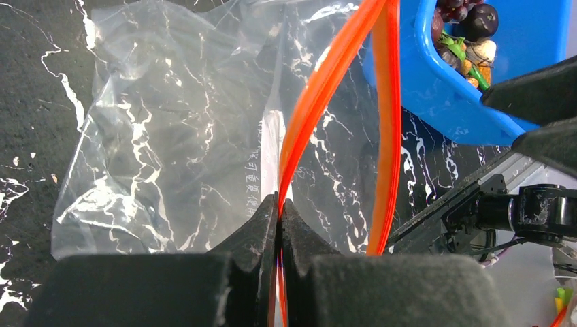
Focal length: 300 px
1. Say which is more distant from the camera: the point at (430, 219) or the point at (546, 179).
The point at (546, 179).
2. Please tell me the depth of the point at (424, 49) as seen from the camera.
29.4 centimetres.
3. Along the viewing direction, how far away is the point at (474, 13)?
48.0 centimetres.
